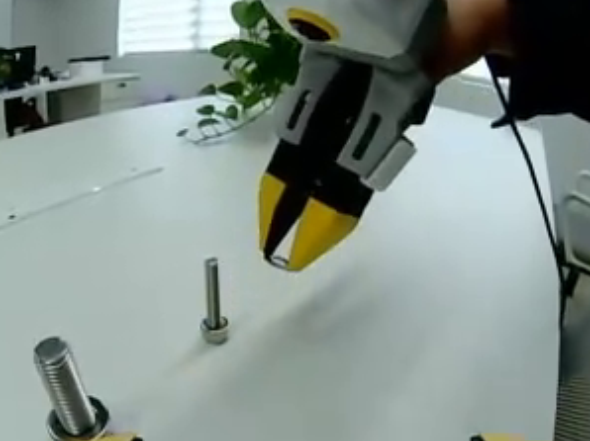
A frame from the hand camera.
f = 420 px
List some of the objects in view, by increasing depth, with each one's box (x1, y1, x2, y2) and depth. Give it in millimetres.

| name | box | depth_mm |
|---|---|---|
| large silver bolt | [200, 257, 230, 344] | 283 |
| green potted plant | [178, 0, 301, 140] | 843 |

